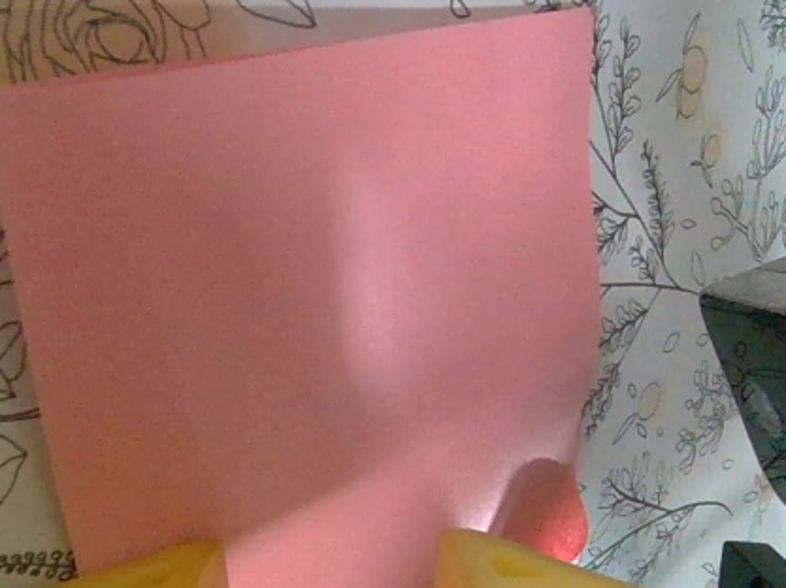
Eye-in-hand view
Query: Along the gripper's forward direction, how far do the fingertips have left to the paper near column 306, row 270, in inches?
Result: About 0.6 inches.
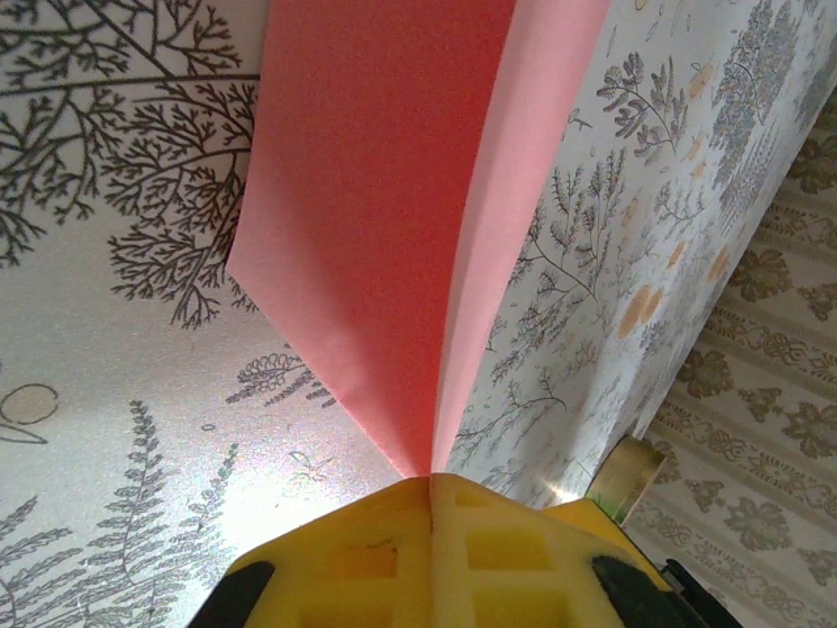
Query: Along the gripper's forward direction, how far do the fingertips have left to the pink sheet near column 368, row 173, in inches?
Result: About 0.6 inches.
